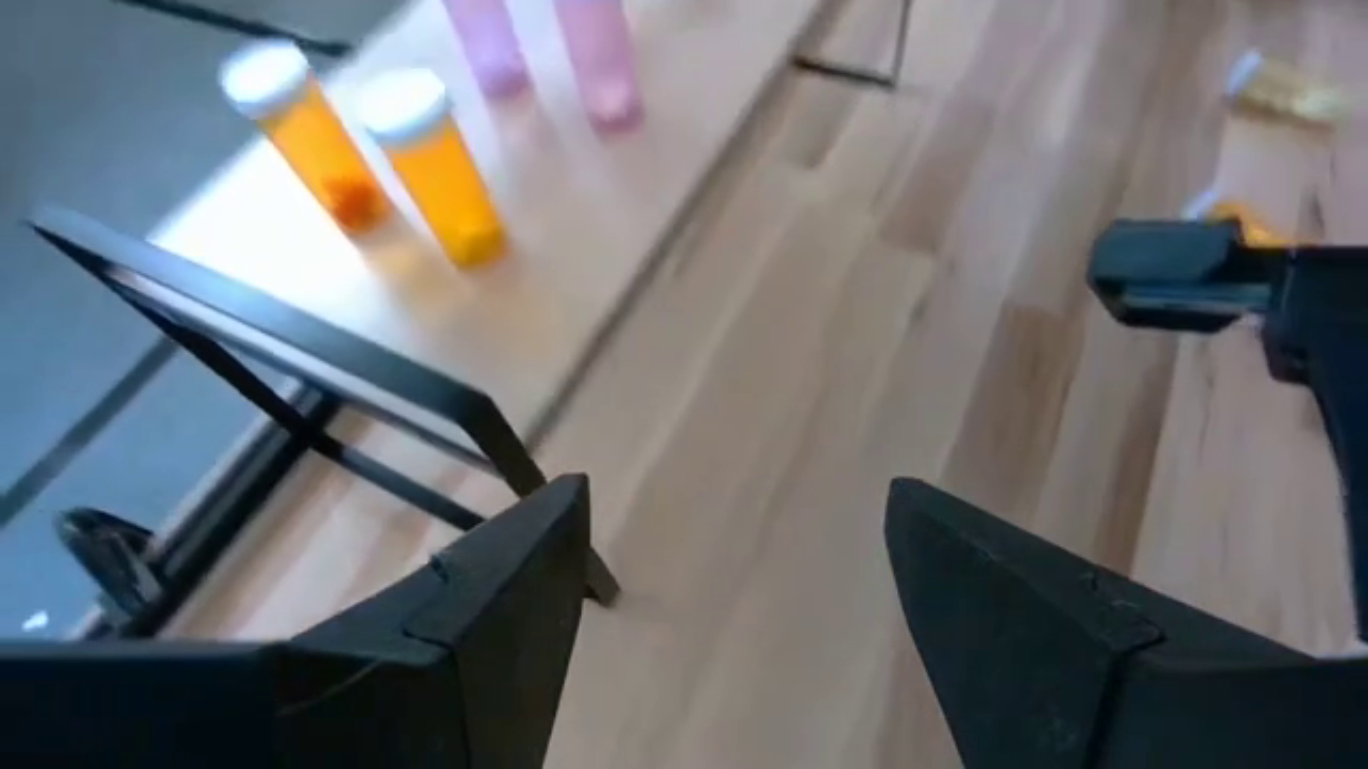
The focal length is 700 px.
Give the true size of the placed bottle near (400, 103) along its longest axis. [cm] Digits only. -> 6.4
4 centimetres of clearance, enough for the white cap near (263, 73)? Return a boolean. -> True
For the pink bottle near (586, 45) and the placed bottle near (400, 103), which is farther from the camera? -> pink bottle
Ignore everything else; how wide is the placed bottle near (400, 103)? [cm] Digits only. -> 2.1
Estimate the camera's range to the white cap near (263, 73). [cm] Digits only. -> 21.5
